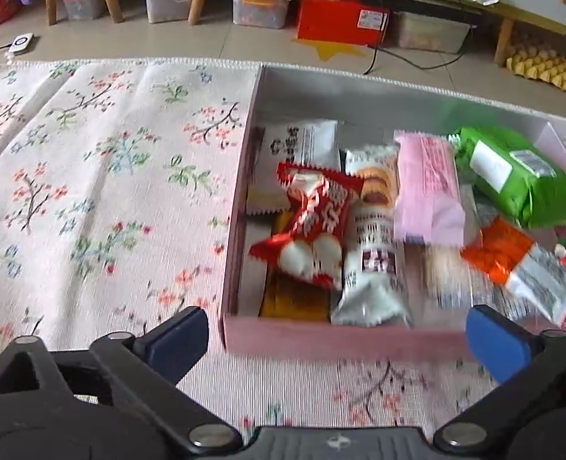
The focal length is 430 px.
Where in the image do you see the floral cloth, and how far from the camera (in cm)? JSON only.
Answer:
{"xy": [54, 194], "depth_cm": 26.2}

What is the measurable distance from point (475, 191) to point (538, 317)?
0.117 m

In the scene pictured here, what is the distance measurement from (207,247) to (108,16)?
1.086 metres

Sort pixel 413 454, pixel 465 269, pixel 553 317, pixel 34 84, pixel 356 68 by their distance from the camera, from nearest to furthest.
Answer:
pixel 413 454 < pixel 553 317 < pixel 465 269 < pixel 34 84 < pixel 356 68

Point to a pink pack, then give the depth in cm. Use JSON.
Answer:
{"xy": [427, 188], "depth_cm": 22.6}

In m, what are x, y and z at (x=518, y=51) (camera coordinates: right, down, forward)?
(0.697, -0.538, 1.066)

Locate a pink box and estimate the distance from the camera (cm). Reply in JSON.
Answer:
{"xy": [398, 340], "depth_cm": 19.1}

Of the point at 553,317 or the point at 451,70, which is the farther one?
the point at 451,70

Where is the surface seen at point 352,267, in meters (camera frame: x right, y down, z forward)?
(0.035, 0.019, 0.219)

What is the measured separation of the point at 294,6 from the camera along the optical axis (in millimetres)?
1012

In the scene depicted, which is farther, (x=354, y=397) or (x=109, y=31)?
(x=109, y=31)

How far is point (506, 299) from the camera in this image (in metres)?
0.217

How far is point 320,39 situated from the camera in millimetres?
1013

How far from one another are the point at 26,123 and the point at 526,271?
1.235 feet

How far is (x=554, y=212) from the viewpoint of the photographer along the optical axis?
24.2cm

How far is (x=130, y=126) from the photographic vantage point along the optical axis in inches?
11.90

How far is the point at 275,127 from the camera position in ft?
0.939

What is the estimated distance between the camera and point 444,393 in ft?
0.682

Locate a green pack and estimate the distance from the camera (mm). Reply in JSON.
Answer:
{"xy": [513, 174], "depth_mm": 253}

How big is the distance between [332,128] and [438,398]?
184 mm

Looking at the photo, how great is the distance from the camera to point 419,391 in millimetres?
207

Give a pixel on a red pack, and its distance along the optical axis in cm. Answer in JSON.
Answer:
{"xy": [309, 225], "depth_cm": 21.4}
